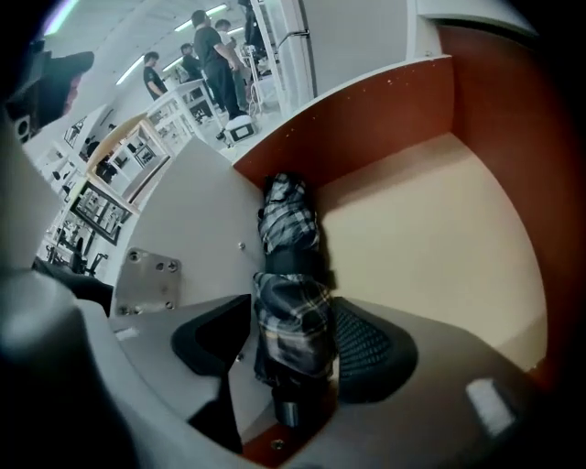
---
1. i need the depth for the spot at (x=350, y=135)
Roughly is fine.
5 in
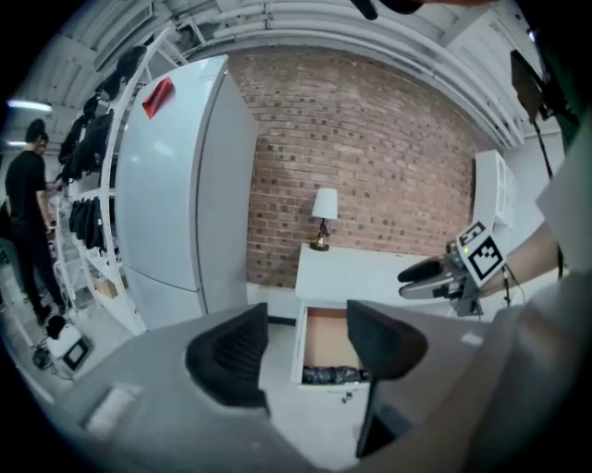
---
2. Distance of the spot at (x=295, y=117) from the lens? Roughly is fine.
31 in
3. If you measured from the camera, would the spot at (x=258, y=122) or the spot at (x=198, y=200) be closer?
the spot at (x=198, y=200)
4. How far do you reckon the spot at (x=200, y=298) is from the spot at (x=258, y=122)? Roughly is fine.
43 in
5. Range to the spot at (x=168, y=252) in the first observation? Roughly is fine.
3 in
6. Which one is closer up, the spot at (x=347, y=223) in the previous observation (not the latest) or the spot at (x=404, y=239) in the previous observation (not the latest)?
the spot at (x=404, y=239) in the previous observation (not the latest)
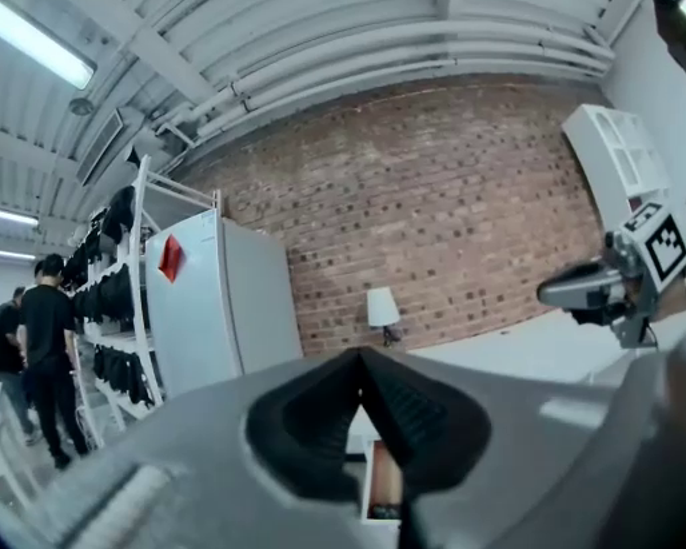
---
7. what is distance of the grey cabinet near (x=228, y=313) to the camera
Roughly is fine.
26 in
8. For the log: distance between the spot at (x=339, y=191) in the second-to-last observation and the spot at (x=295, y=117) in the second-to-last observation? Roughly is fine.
24 in
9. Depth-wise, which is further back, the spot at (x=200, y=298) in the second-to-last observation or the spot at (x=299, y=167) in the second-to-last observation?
the spot at (x=299, y=167) in the second-to-last observation
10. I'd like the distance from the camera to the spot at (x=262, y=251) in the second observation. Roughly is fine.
39 in
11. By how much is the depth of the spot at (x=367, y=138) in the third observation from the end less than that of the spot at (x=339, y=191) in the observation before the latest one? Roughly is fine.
30 in
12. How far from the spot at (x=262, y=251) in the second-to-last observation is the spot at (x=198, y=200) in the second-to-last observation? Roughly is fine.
25 in
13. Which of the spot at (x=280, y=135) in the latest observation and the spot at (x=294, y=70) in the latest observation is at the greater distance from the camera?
the spot at (x=280, y=135) in the latest observation
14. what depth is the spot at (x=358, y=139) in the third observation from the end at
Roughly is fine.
5 in
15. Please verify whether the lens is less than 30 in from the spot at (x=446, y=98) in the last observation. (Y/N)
N
